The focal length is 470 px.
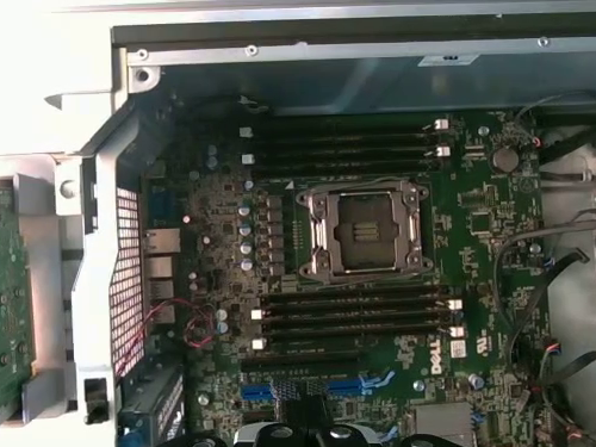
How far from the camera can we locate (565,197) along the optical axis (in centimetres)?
39.2

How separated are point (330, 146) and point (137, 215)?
0.501ft

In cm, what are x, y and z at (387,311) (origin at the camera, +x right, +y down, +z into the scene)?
(6.9, 6.7, 36.4)

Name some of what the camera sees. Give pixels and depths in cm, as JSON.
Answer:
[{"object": "open processor socket", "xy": [364, 231], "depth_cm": 36.3}, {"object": "motherboard", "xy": [471, 222], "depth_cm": 37.2}]

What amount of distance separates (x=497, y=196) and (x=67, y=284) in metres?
0.349

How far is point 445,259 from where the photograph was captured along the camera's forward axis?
0.370 m

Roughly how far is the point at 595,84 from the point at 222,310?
0.297 meters

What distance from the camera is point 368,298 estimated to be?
0.363m

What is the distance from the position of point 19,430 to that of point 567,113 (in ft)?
1.648

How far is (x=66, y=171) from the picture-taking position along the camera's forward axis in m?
0.221

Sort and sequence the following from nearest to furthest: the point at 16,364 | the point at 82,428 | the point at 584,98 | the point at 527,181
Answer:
the point at 82,428 → the point at 16,364 → the point at 584,98 → the point at 527,181

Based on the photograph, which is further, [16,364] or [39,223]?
[39,223]

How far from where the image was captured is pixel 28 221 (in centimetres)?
34.8

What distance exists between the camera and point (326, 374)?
36.1 cm

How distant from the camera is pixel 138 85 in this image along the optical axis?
0.212 m

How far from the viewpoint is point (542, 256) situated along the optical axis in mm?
373

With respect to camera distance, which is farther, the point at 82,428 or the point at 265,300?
the point at 265,300

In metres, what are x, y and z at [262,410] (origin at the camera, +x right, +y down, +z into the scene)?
(-0.027, 0.142, 0.357)
